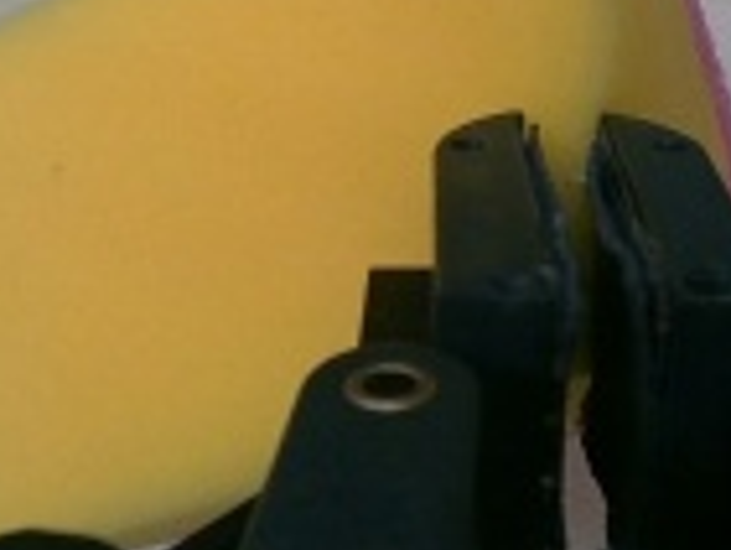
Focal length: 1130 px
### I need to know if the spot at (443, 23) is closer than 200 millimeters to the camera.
Yes.

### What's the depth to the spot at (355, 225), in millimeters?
Around 122 millimeters.

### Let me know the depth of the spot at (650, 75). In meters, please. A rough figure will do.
Estimated at 0.12 meters.

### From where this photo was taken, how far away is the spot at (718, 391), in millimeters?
75 millimeters, roughly.

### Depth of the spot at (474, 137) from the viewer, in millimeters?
About 101 millimeters.

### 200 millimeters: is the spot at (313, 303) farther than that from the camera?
No.

